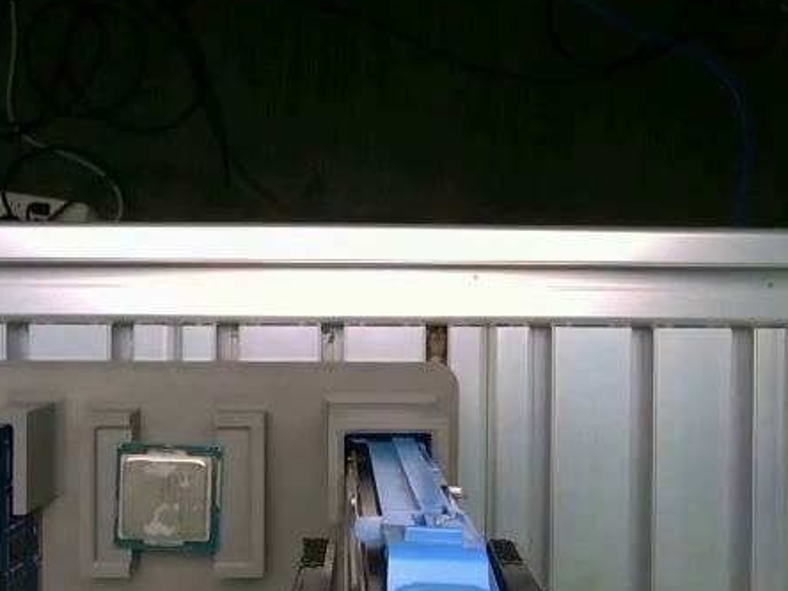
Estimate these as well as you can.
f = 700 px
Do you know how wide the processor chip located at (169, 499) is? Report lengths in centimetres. 3.6 centimetres
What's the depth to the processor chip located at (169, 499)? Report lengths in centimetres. 24.5 centimetres
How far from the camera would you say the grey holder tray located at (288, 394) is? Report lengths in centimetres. 26.0 centimetres
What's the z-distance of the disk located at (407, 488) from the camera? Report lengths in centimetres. 16.7 centimetres
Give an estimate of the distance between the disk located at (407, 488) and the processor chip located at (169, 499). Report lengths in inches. 4.5 inches
